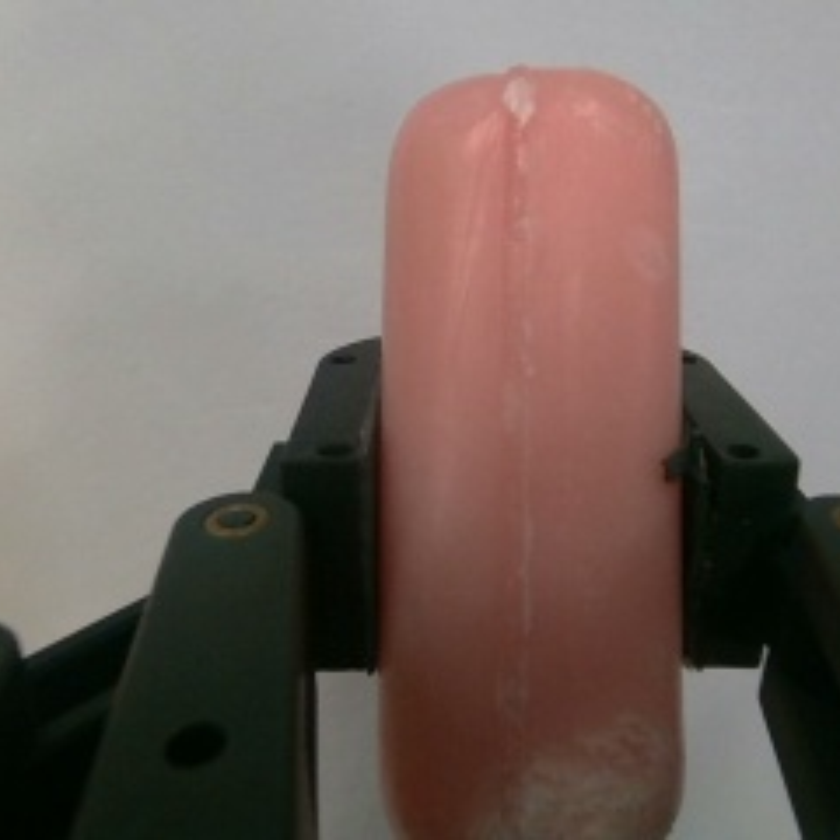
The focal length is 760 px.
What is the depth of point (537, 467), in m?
0.07
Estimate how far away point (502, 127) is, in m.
0.07
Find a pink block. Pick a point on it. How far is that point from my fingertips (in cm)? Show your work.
Where the fingertips would meet: at (492, 387), depth ≈ 10.8 cm
Pink block: at (533, 201), depth ≈ 7.4 cm
Ahead = object depth - fingertip depth = 7.4 - 10.8 = -3.4 cm
Right of the fingertips ≈ 0.3 cm
Down from the fingertips ≈ -1.7 cm
Total distance = √(ahead² + right² + down²) = √((-3.4)² + 0.3² + (-1.7)²) = 3.8 cm
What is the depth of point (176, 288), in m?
0.15
